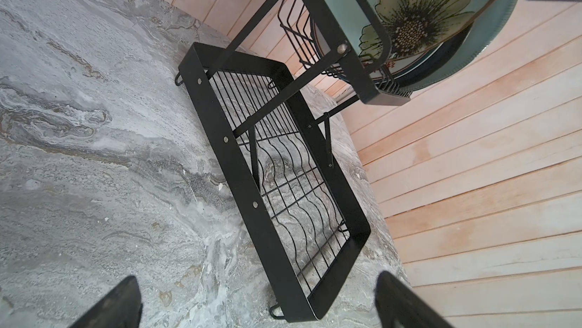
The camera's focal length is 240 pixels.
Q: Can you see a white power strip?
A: no
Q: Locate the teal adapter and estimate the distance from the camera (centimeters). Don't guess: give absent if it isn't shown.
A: absent
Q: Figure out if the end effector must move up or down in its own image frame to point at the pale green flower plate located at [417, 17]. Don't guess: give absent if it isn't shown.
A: up
